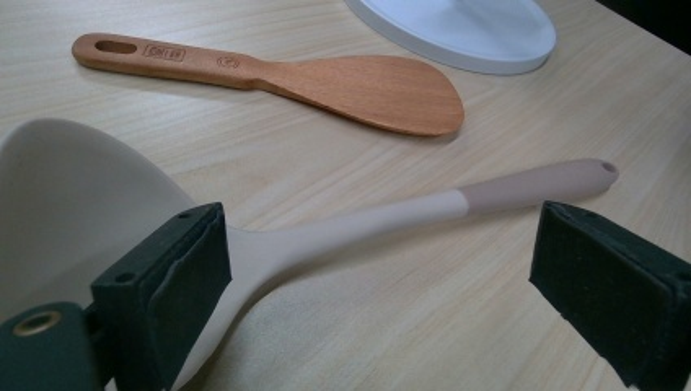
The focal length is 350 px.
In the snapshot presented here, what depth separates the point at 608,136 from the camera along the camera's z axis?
0.860 feet

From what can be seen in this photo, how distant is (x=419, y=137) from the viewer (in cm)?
21.1

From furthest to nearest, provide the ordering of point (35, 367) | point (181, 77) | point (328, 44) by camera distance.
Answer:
point (328, 44)
point (181, 77)
point (35, 367)

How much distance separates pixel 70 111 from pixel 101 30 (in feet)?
0.227

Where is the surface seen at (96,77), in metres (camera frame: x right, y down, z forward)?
(-0.129, -0.061, 0.182)

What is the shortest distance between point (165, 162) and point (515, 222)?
179 mm

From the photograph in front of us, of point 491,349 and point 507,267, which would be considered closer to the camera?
point 491,349

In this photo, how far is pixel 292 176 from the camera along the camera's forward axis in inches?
6.83

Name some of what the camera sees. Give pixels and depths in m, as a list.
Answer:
- wooden rice paddle (326, 80): 0.214 m

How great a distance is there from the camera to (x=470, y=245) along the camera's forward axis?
0.174 metres

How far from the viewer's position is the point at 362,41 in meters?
0.261

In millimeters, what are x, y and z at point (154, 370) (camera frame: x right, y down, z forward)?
(-33, 31, 61)

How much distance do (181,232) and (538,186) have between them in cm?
18.5

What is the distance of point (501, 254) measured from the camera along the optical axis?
0.174 meters

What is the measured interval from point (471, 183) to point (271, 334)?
5.33 inches

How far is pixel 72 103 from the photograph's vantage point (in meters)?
0.169

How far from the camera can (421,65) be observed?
0.804 feet

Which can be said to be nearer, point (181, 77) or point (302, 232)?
point (302, 232)
